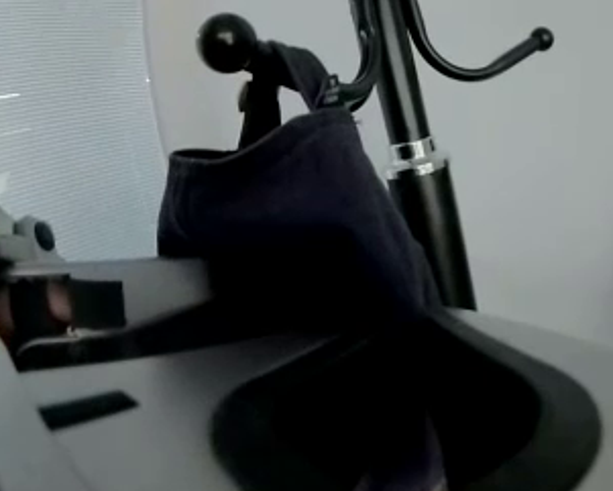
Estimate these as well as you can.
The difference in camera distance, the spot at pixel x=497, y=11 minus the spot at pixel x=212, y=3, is -28.2 in.
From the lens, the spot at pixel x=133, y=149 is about 59.1 in away.
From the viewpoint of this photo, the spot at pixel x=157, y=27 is 55.9 in away.
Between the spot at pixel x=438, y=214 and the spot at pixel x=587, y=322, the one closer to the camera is the spot at pixel x=438, y=214.
